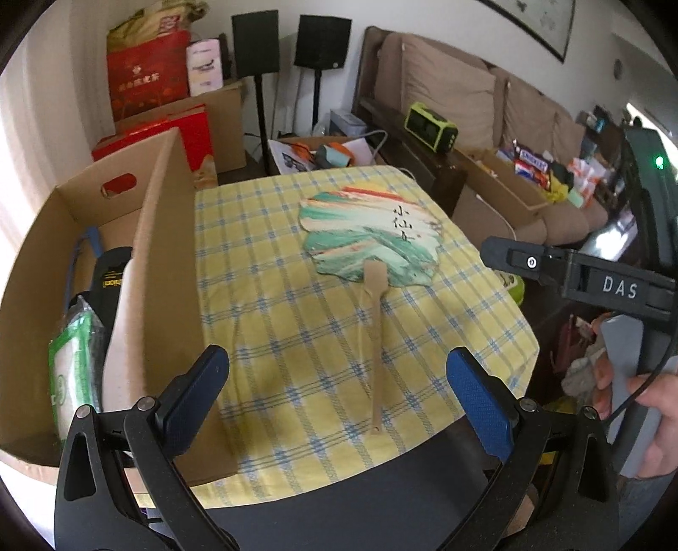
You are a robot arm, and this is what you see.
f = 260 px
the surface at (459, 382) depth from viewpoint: 9.3 centimetres
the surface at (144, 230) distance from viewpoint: 14.1 centimetres
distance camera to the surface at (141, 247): 13.2 centimetres
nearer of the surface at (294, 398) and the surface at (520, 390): The surface at (294, 398)
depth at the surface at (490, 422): 6.5 centimetres
